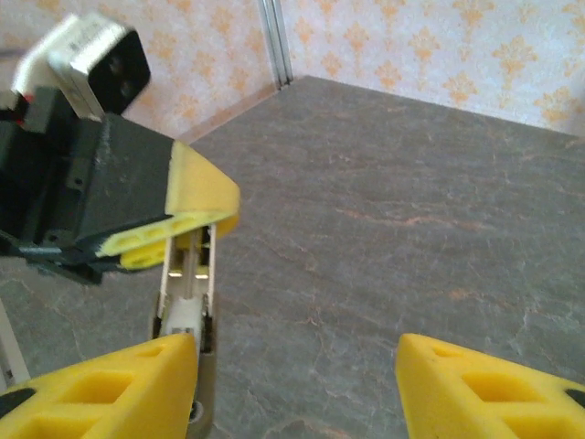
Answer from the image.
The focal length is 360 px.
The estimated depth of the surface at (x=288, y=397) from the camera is 31.7 cm.
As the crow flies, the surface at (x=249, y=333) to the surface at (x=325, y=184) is 24.8 cm.
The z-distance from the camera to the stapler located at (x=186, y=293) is 15.6 cm.
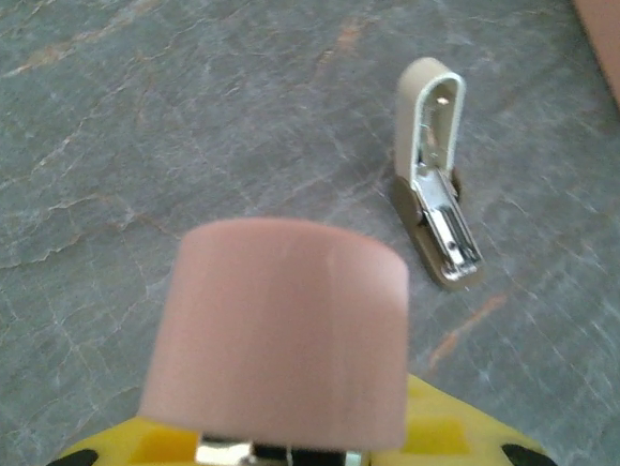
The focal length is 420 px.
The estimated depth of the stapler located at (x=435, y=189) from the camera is 20.8 cm.
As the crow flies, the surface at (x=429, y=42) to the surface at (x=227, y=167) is 14.0 cm.
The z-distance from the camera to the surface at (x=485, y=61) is 24.9 cm.
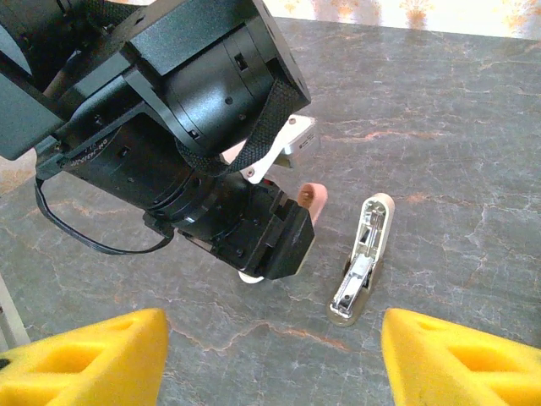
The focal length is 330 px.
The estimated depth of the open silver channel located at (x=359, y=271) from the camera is 27.7 cm.
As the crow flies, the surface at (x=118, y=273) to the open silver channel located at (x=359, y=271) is 26.4 cm.
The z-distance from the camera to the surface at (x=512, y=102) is 39.3 cm.
